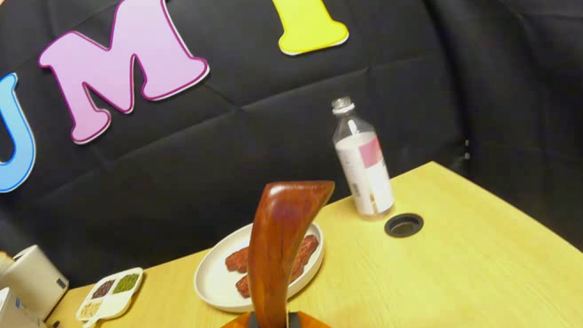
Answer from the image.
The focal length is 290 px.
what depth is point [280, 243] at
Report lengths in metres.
0.102
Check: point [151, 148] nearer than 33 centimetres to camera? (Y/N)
N
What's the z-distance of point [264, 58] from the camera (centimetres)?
53.8
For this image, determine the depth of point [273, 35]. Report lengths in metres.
0.530
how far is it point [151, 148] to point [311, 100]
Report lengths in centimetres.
35.2
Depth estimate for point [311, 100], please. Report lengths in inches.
22.6
